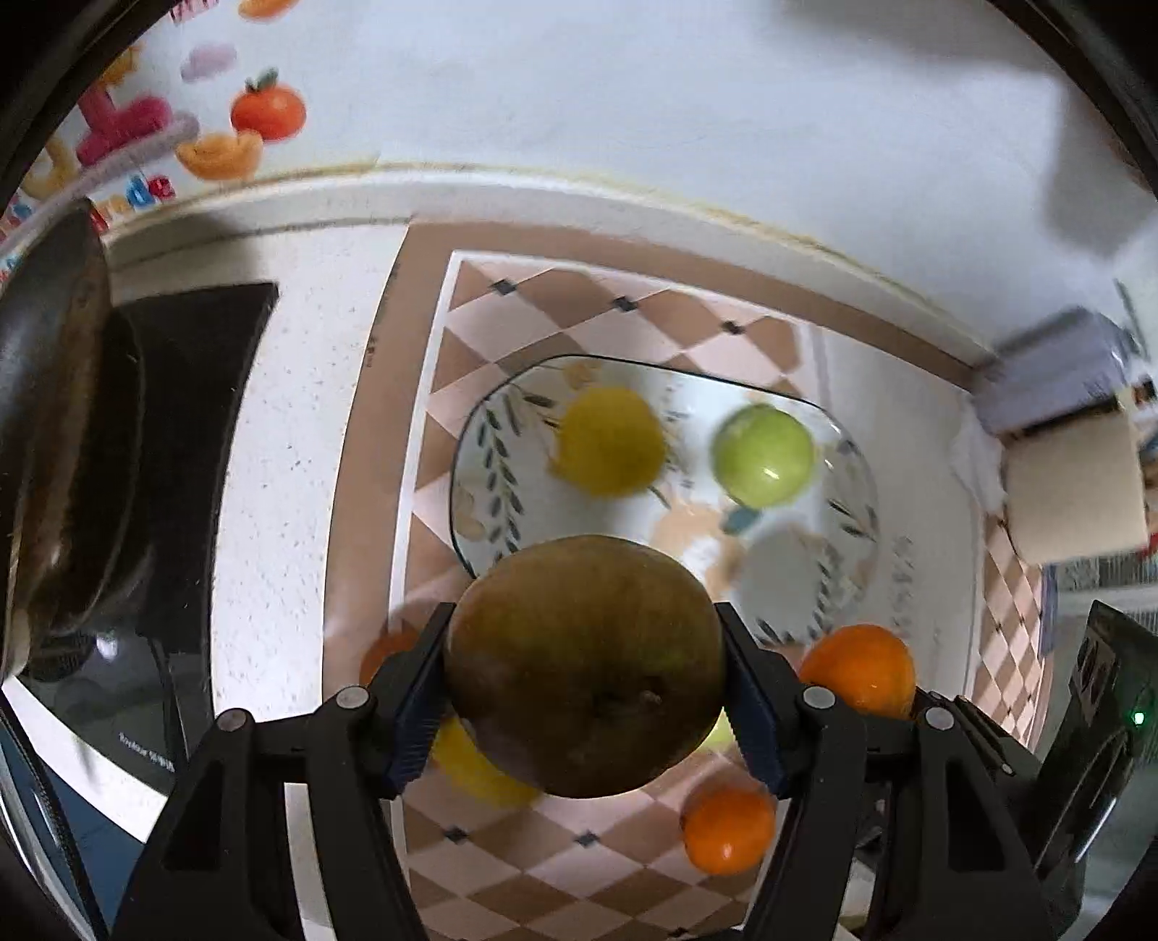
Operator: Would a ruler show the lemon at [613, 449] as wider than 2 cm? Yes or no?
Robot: yes
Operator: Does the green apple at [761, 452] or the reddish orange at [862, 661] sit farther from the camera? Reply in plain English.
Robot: Of the green apple at [761, 452] and the reddish orange at [862, 661], the one sitting further away is the green apple.
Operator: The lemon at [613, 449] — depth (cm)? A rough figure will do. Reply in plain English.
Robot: Looking through the camera, the lemon at [613, 449] is about 21 cm away.
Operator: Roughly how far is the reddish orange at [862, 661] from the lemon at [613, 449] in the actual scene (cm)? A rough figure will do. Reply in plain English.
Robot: The distance of the reddish orange at [862, 661] from the lemon at [613, 449] is about 15 cm.
